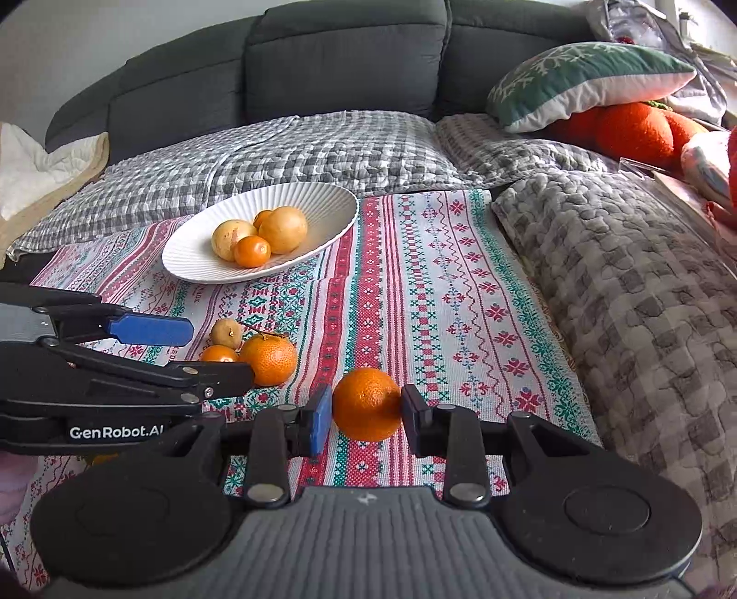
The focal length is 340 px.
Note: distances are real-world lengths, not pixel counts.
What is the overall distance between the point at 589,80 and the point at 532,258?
0.33 m

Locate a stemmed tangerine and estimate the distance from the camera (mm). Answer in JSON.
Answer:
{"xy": [270, 360], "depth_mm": 205}

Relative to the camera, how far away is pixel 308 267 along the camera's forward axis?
0.32 m

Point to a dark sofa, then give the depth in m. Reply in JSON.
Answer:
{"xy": [346, 60], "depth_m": 0.714}

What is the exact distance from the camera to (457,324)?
0.24 metres

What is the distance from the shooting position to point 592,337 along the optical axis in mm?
202

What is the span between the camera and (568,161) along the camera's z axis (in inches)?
14.49

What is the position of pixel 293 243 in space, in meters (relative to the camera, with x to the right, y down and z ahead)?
(-0.069, -0.067, 0.322)

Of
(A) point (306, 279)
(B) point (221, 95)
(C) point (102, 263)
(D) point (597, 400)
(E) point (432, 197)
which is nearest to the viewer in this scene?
(D) point (597, 400)

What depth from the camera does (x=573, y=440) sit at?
0.227 ft

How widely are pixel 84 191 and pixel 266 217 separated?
821 mm

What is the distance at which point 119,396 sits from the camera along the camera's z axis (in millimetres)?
83

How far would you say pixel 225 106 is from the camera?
0.83 metres

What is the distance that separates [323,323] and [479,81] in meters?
0.80

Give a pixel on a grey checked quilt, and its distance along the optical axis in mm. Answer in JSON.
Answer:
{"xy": [645, 300], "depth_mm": 170}

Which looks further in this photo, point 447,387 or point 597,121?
point 597,121

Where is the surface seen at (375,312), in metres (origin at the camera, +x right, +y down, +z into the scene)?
(0.007, 0.000, 0.259)

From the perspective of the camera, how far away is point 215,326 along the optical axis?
9.47 inches

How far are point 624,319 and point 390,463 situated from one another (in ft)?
0.57

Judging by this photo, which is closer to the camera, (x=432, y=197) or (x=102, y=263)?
(x=432, y=197)

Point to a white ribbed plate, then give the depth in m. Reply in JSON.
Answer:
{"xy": [332, 203], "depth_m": 0.364}
